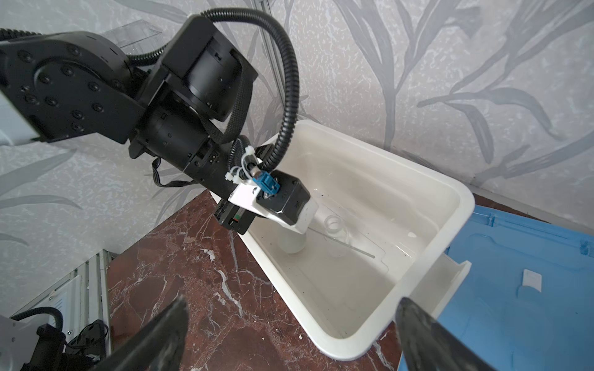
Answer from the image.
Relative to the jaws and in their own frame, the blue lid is 0.315 m right, 0.193 m down and 0.103 m forward.
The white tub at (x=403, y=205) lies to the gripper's right.
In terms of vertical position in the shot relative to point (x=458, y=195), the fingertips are further down.
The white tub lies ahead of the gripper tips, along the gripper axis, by 0.217 m.
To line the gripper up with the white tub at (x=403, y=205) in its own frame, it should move 0.183 m right and 0.085 m down.
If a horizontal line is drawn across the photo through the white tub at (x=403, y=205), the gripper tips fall below it.
